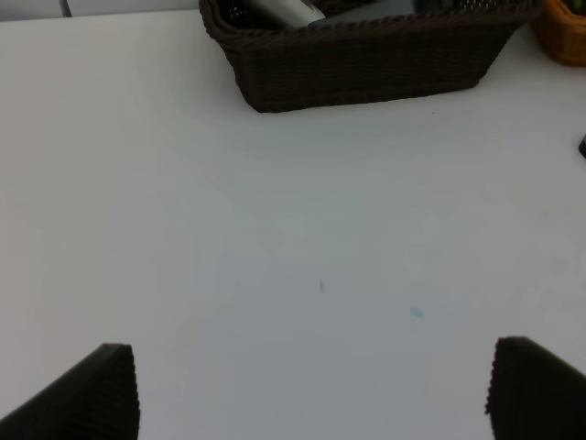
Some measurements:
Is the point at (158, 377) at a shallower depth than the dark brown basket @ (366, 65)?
yes
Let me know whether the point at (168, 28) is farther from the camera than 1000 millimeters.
no
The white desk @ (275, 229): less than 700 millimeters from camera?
yes
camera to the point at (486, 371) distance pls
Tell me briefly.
About 394 millimeters.
